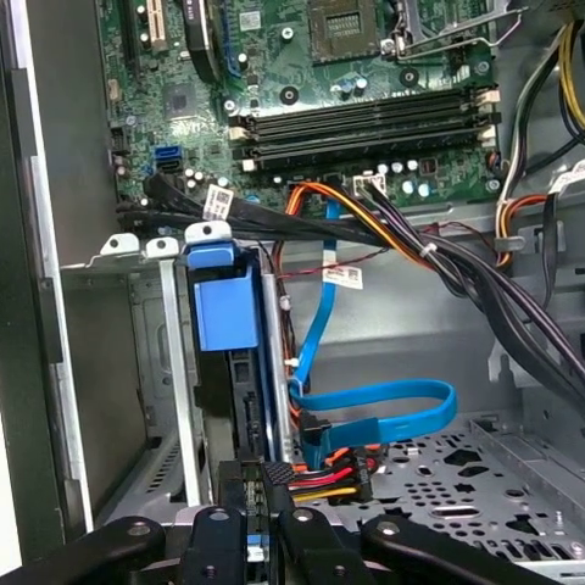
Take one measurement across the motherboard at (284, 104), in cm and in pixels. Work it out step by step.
Actual size ~ 24.4 cm
Edge pixels: (109, 104), (496, 104)
Size in the image = 496 - 109 = 387 px
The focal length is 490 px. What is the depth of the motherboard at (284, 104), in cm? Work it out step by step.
Distance from the camera = focal length * actual size / size in the image = 490 * 24.4 / 387 = 30.9 cm
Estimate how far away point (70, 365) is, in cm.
18.1
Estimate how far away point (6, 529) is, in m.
0.37
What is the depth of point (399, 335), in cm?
32.9
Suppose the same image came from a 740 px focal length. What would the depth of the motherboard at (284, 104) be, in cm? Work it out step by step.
Distance from the camera = focal length * actual size / size in the image = 740 * 24.4 / 387 = 46.7 cm
